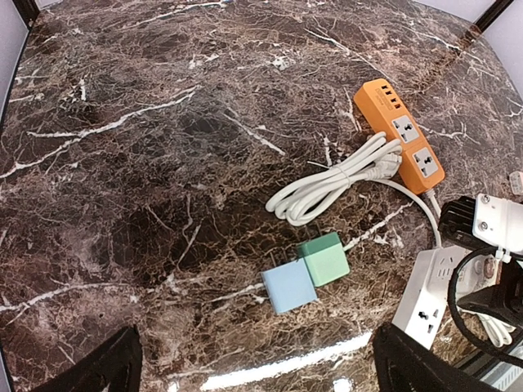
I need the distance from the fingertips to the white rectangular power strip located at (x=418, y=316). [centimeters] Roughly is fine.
I'd put it at 25 cm.
